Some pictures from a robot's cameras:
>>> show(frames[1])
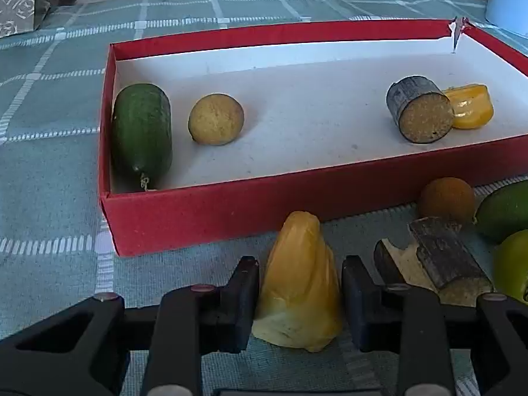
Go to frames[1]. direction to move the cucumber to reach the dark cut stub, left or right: right
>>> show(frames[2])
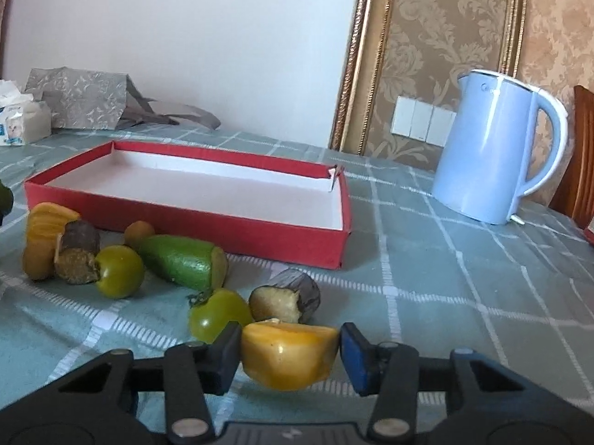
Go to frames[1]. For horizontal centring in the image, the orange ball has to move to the left.
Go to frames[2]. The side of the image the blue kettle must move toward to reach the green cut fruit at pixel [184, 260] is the left.
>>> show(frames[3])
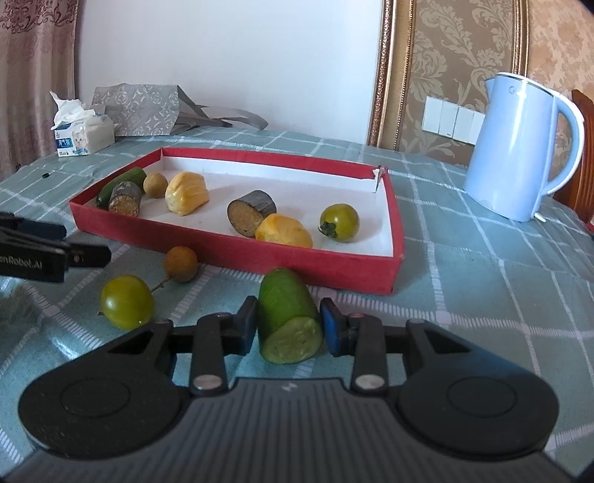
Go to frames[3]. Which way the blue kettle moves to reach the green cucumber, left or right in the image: left.
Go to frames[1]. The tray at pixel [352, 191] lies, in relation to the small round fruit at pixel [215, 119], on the right side of it in the image.
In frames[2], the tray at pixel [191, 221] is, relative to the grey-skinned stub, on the left.
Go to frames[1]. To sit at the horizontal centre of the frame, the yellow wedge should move left.
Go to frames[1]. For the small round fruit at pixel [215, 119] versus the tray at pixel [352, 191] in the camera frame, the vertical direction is up.
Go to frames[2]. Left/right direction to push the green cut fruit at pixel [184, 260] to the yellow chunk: right.
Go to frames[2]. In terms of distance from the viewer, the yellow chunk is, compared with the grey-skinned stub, closer.
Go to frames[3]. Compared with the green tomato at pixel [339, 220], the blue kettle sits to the right in the photo.
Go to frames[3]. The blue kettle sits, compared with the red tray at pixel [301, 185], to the right in the photo.
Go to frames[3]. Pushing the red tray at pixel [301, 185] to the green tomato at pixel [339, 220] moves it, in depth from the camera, closer
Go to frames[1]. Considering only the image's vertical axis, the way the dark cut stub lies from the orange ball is up.
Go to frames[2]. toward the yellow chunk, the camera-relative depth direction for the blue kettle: closer
